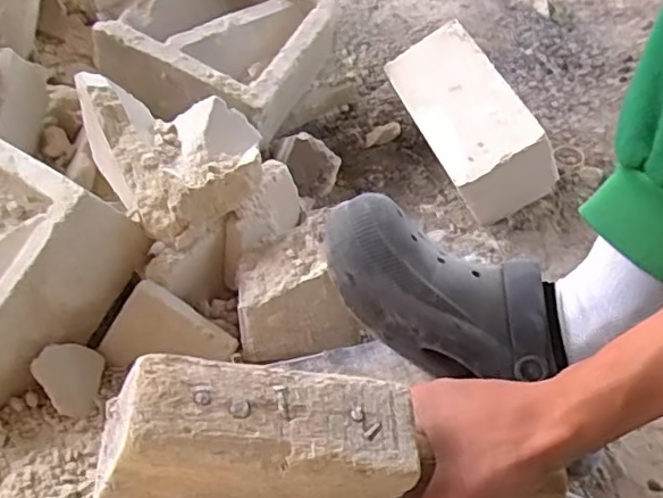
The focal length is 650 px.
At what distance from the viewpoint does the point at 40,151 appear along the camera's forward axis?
27.92 inches

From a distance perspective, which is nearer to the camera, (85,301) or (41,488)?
(41,488)

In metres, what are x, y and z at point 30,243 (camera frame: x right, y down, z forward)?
(-0.233, -0.004, 0.501)

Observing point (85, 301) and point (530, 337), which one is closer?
point (530, 337)

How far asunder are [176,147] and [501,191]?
0.33 m

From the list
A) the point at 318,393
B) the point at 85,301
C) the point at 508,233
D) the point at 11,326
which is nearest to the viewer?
the point at 318,393

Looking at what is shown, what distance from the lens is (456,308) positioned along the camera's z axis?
0.45 metres

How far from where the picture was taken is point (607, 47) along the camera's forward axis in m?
0.93

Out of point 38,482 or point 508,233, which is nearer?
point 38,482

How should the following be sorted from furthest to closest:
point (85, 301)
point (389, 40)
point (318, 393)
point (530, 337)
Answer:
point (389, 40)
point (85, 301)
point (530, 337)
point (318, 393)

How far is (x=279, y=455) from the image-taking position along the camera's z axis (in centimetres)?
28.7

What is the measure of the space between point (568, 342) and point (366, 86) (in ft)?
1.68

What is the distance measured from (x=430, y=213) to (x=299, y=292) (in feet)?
0.77

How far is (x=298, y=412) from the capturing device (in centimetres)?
29.9

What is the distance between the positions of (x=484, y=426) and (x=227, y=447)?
0.459ft

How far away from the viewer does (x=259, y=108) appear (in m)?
0.65

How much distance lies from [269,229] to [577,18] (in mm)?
692

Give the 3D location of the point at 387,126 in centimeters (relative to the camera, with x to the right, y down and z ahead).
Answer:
(6.9, -14.9, 78.8)

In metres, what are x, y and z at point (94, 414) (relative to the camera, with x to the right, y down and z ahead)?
(-0.191, 0.133, 0.521)

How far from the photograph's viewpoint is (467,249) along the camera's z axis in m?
0.69

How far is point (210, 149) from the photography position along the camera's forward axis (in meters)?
0.57

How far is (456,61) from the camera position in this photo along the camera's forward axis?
0.70m

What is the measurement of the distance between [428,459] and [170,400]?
147 millimetres
